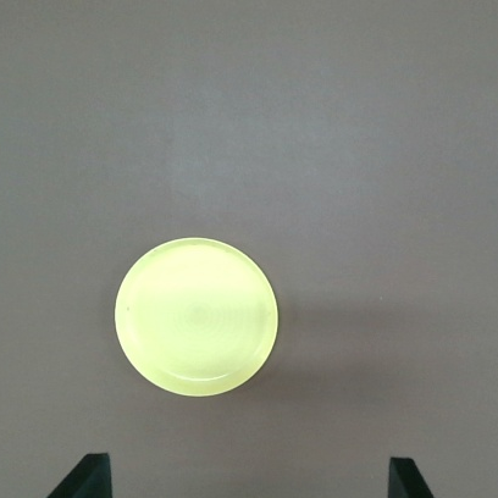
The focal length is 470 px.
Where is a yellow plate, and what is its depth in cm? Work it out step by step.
Pixel: (197, 317)
Endpoints: (139, 259), (253, 373)
Size in the image = √((253 − 139)² + (373 − 259)²) = 161 px
Real size ≈ 18.6 cm
Depth = focal length × real size / size in the image = 470 × 18.6 / 161 = 54.3 cm
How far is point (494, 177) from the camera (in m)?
0.54
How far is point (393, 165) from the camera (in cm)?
53.5
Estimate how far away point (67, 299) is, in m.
0.55
